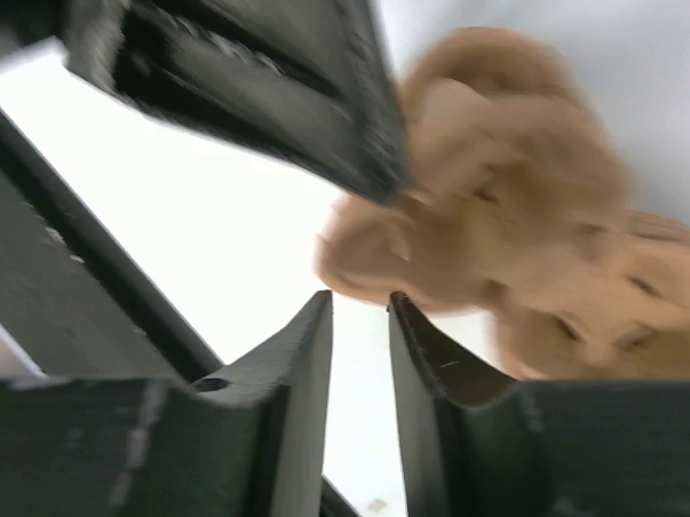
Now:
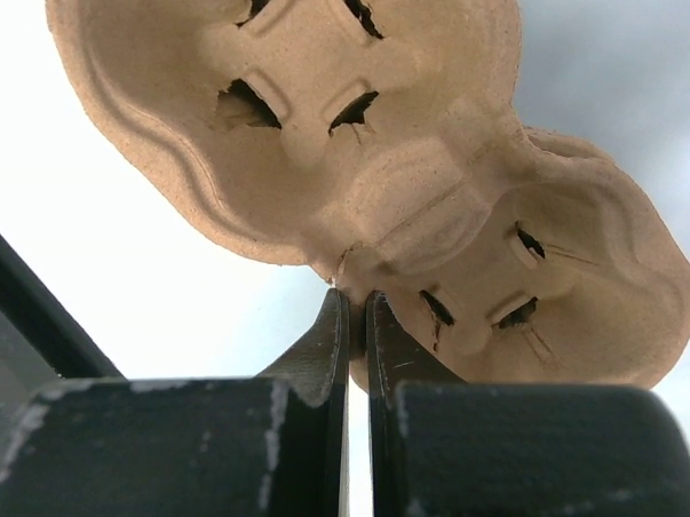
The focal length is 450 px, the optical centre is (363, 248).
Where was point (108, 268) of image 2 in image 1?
[256, 325]
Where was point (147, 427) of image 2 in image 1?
on the gripper
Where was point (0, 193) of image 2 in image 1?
[171, 269]
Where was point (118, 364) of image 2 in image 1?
hidden
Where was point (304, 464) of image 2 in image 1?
on the gripper
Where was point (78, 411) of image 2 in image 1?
on the gripper
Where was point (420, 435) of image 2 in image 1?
on the gripper
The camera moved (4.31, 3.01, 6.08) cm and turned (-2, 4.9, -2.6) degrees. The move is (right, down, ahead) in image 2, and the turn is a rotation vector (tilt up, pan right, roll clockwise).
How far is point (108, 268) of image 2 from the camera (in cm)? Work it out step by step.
Match in image 1: (256, 325)
Lens distortion: small
Corrected for the turn = (256, 325) rotated by (2, -4.9, 2.6) degrees = (212, 305)
Disparity in x = 212 − 108 = 104 px
Pixels from centre = 212 − 363 = -151 px
Depth = (focal length × move right − pixels from centre × move ahead) ÷ disparity = (450 × 4.31 − (-151) × 6.08) ÷ 104 = (1939.5 − (-918.08)) ÷ 104 = 2857.58 ÷ 104 = 27.5 cm
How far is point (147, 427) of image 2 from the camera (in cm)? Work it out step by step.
Match in image 1: it moves with the camera, so can't triangulate
Depth ≈ 3.2 cm
